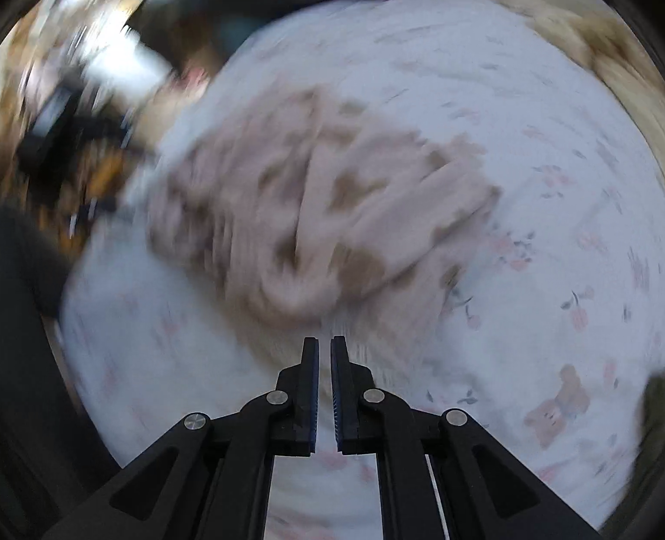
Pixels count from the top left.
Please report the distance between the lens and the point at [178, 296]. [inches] 8.9
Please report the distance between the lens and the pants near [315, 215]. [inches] 8.6
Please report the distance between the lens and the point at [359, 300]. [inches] 7.8
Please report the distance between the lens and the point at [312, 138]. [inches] 10.2
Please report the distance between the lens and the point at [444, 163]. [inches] 9.2
